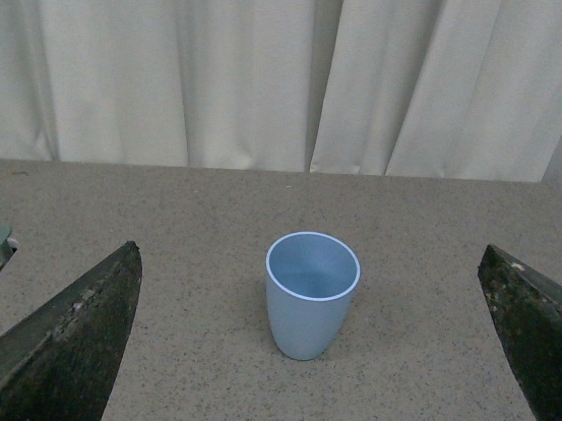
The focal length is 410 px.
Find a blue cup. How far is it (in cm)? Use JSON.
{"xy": [312, 267], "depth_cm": 39.0}
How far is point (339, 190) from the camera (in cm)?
62.6
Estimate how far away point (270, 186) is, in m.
0.63
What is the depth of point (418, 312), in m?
0.44
